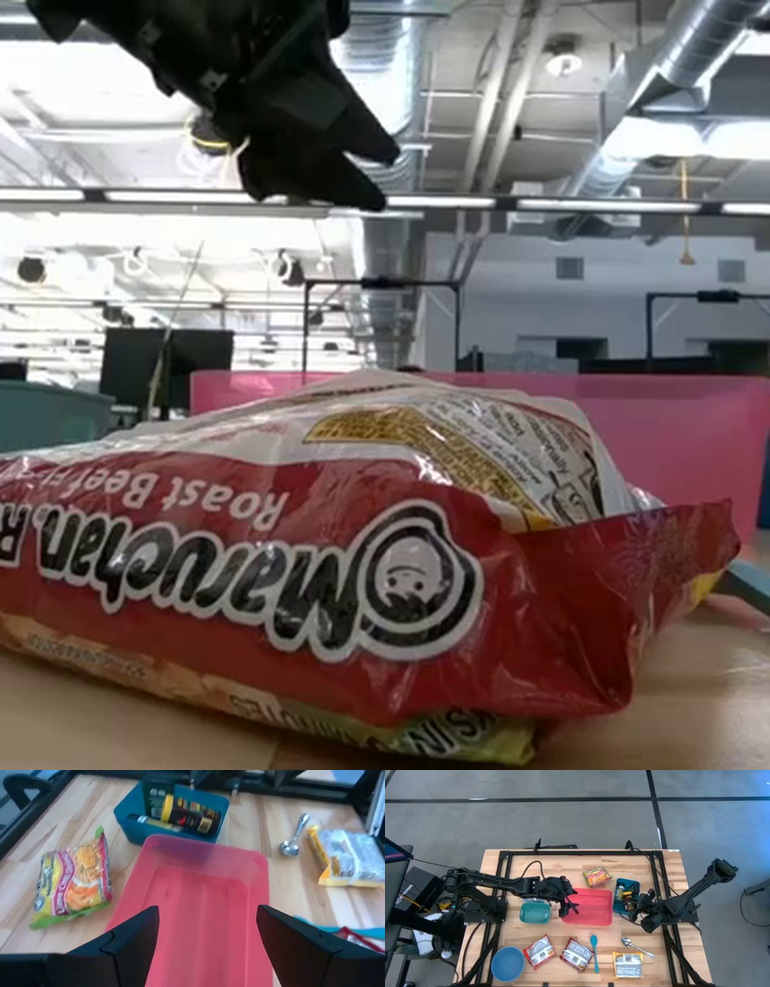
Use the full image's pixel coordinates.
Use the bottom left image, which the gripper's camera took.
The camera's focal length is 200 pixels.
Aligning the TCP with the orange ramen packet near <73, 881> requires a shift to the left.
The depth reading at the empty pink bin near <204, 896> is 33 centimeters.
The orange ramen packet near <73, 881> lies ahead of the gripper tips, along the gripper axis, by 16 centimeters.
